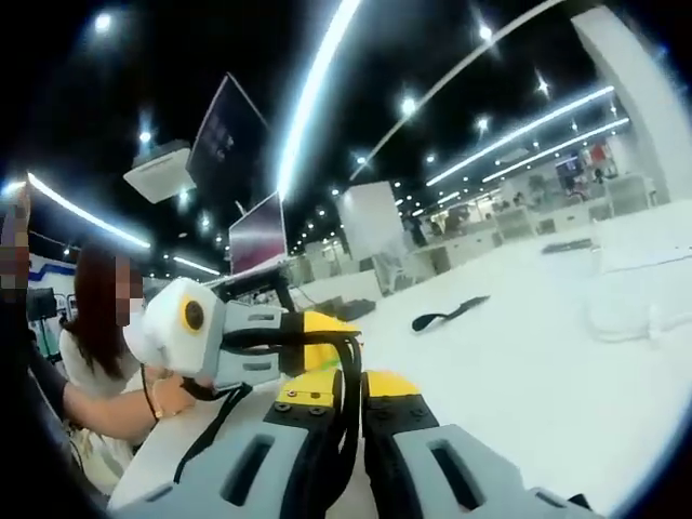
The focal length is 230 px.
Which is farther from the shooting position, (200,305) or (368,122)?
(368,122)

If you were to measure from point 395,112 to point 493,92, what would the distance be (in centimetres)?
173.1

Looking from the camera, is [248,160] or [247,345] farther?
[248,160]

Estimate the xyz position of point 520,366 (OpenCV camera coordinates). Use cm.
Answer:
(12.6, 8.3, 13.2)

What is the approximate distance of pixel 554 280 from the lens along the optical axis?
0.836 feet

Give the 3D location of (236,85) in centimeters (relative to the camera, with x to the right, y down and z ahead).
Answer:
(-39.6, -55.9, 49.1)

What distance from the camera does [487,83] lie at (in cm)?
225.9

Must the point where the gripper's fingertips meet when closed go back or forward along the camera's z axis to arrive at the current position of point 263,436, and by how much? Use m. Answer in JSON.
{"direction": "back", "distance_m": 0.081}

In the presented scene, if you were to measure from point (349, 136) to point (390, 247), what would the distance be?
7.408ft

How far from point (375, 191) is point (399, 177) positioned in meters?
0.78

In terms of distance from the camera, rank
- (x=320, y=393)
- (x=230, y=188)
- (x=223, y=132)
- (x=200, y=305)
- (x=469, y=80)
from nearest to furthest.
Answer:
(x=320, y=393) < (x=200, y=305) < (x=223, y=132) < (x=230, y=188) < (x=469, y=80)

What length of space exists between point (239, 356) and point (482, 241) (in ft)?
8.71

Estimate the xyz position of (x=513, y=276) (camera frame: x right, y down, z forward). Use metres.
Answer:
(0.302, 0.032, 0.377)

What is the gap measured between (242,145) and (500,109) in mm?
4342

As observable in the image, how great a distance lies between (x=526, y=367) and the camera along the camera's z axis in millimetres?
127

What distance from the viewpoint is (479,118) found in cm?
315.8

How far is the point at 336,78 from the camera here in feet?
6.70

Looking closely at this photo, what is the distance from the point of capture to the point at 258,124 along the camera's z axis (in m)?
0.58

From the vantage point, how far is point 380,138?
140.41 inches

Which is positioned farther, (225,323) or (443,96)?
(443,96)

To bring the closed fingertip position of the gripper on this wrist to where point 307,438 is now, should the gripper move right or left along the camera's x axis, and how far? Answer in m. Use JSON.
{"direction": "left", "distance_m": 0.026}

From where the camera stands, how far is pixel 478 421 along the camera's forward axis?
0.10 metres

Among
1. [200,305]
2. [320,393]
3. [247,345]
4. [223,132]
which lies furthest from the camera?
[223,132]

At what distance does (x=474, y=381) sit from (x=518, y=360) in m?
0.04

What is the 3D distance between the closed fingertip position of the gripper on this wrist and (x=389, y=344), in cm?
17.2

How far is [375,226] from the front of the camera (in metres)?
4.65

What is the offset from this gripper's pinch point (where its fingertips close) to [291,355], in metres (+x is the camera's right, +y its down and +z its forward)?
(-0.066, 0.020, 0.037)
